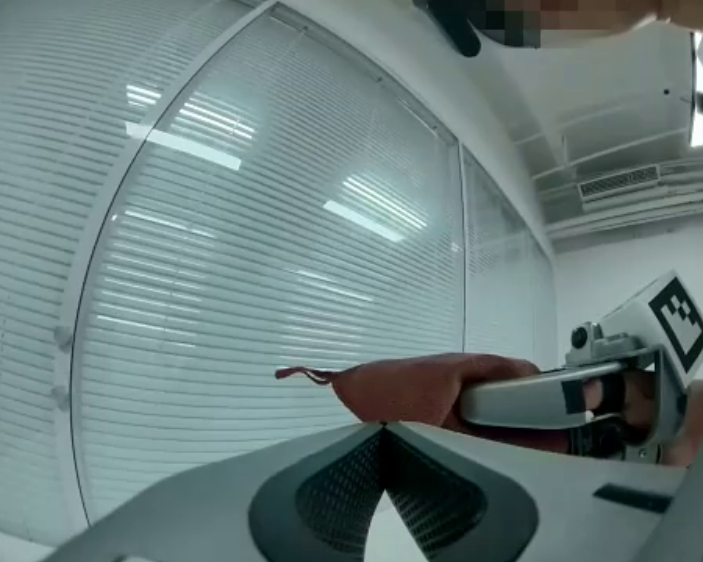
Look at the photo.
At what distance from the camera does the spot at (247, 161) appear?

about 21 inches

Next: depth of the spot at (269, 149) minus depth of the spot at (192, 359).

about 7 inches

What distance is there between the spot at (269, 149) and the spot at (247, 161)?

about 3 inches

Which is closer to the camera if you compare the spot at (538, 213) and the spot at (177, 277)?

the spot at (177, 277)

Tell me if the spot at (522, 211) is nearer to the camera than 100 inches. True or false?

true

What's the straight distance from the spot at (522, 211) over to the spot at (192, 359)?

about 89 inches

What depth would a depth sensor at the camera report for the spot at (230, 408)?

about 16 inches

